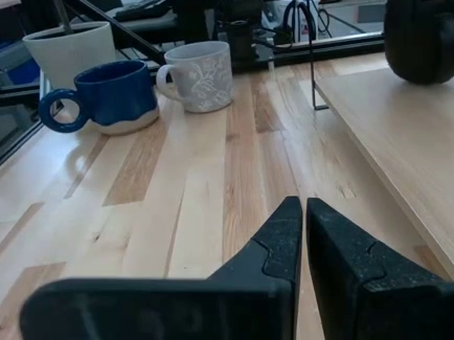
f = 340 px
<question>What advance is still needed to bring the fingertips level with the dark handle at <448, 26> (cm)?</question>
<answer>30.9 centimetres</answer>
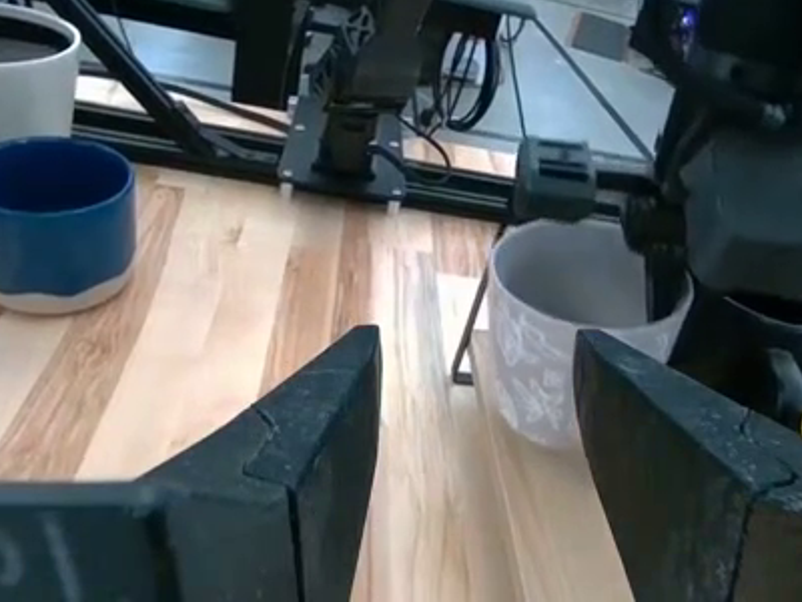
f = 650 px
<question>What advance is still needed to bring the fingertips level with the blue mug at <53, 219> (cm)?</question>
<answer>30.4 centimetres</answer>
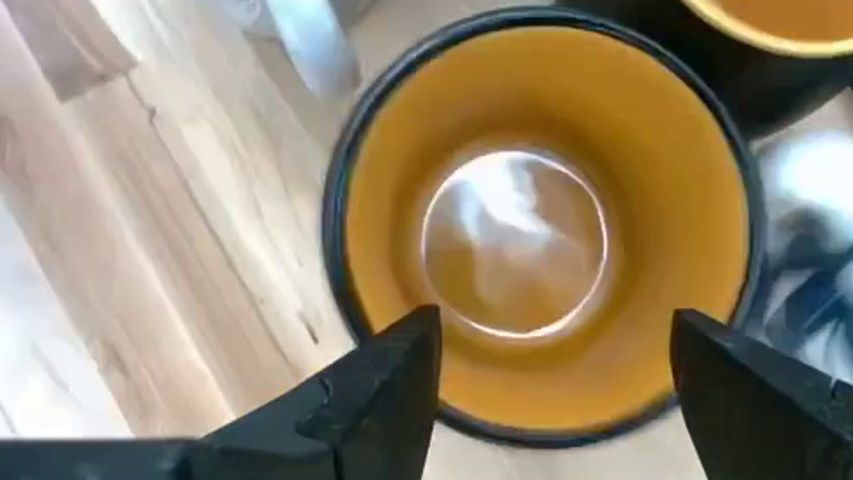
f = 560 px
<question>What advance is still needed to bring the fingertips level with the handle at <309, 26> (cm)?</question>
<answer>5.6 centimetres</answer>
